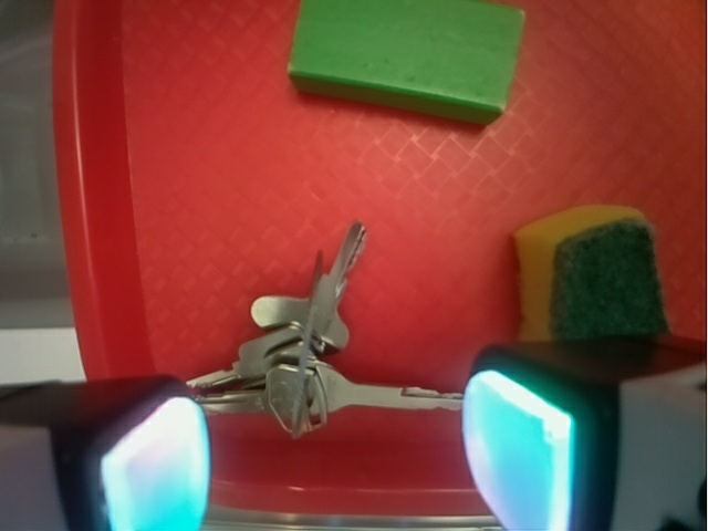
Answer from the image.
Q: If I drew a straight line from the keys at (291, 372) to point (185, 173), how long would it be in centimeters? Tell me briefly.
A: Estimated: 8.2 centimetres.
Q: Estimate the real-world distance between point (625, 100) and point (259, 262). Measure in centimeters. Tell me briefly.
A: Roughly 13.8 centimetres.
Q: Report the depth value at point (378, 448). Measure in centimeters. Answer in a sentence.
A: The depth is 13.2 centimetres.
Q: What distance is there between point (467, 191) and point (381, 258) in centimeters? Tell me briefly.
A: Close to 3.6 centimetres.
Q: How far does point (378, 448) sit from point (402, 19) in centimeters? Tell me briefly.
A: Around 14.3 centimetres.
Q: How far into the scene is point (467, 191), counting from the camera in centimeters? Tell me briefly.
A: 12.1 centimetres, roughly.
